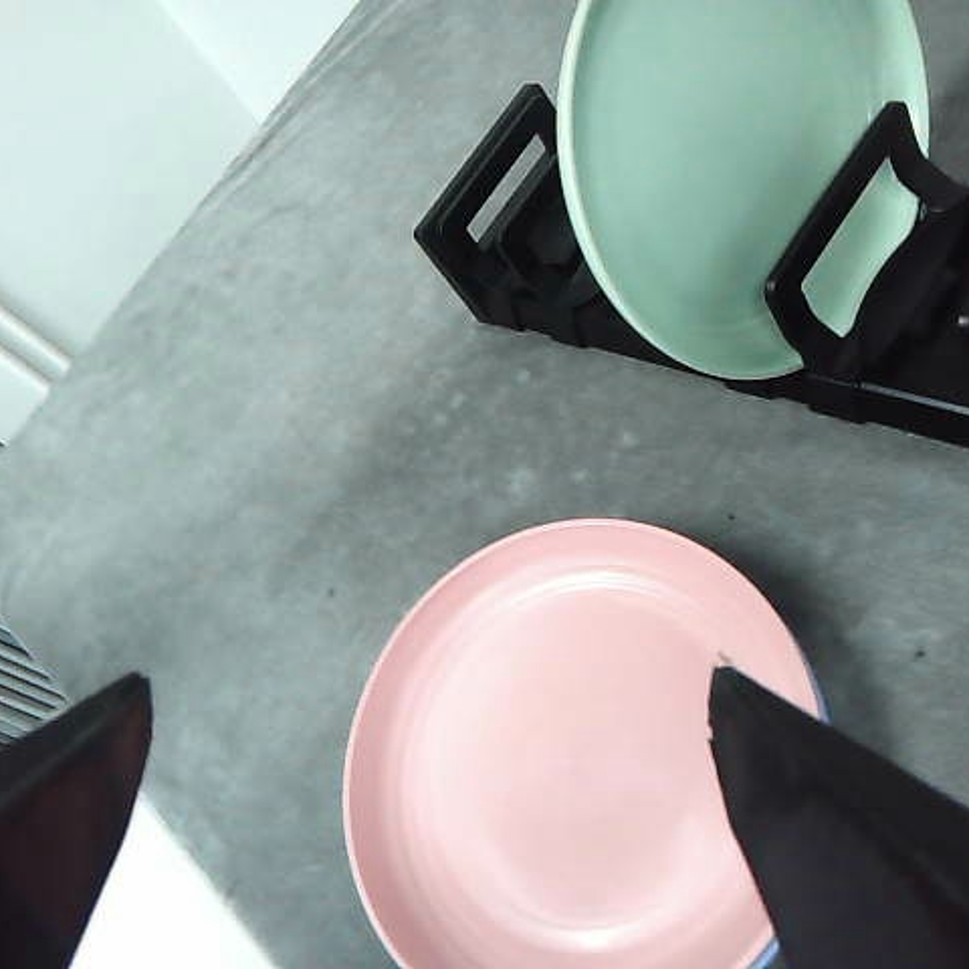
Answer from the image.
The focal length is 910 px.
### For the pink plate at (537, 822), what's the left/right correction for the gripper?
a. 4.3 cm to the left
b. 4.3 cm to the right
b.

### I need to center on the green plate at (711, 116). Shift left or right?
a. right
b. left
a.

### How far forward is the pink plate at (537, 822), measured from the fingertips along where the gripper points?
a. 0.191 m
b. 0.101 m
a.

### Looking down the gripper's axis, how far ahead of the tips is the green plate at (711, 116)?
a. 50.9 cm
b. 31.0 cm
b.

